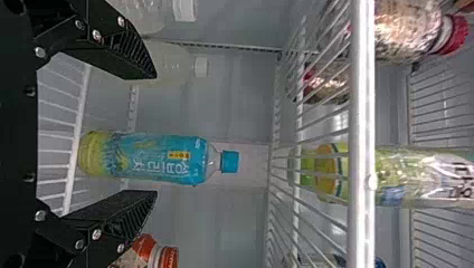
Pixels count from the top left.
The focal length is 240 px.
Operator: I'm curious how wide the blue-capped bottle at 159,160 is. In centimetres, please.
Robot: The width of the blue-capped bottle at 159,160 is 5.5 centimetres.
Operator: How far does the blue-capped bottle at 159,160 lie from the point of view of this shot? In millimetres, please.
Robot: In this image, the depth of the blue-capped bottle at 159,160 is roughly 303 millimetres.
